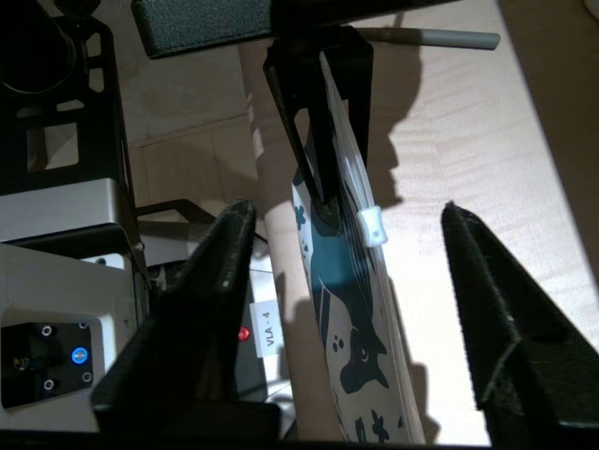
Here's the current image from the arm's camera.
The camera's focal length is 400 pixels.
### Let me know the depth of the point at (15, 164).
About 0.464 m.

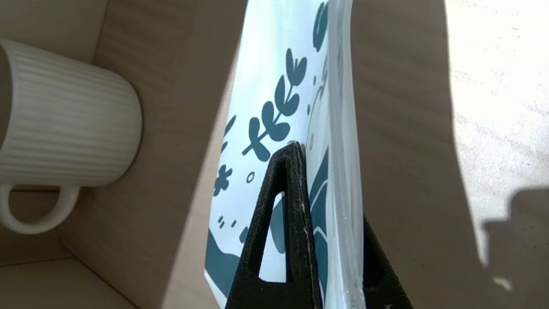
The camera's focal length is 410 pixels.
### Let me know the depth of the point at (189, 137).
About 0.286 m.

